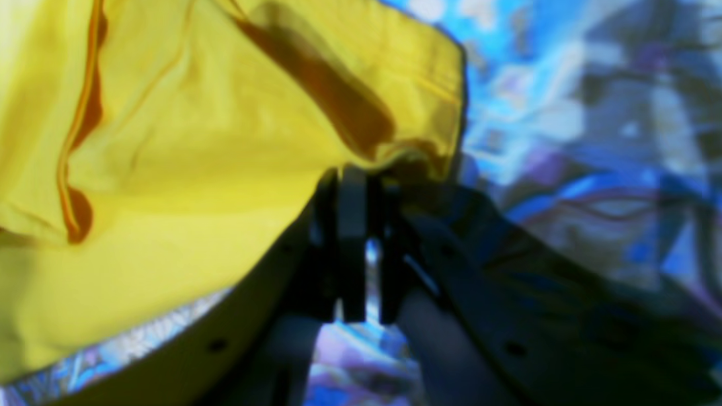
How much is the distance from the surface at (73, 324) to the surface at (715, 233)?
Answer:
Estimated: 254 mm.
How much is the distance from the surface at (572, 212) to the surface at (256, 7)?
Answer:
Estimated: 127 mm.
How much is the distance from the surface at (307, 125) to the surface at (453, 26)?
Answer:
Estimated: 57 mm.
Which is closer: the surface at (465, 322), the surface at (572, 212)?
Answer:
The surface at (465, 322) is nearer.
